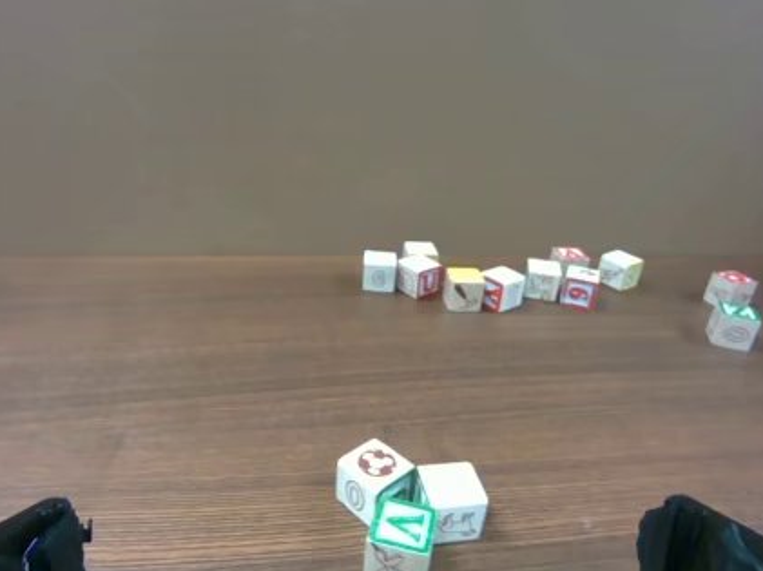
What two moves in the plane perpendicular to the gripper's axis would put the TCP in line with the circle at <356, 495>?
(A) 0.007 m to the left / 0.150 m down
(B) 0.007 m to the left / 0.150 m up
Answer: (A)
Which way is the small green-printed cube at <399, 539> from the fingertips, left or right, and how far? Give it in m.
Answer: 0.014 m to the right
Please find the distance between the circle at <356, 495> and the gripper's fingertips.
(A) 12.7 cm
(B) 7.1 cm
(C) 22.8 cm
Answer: (C)
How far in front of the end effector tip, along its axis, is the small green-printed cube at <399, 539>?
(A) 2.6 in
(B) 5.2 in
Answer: (B)
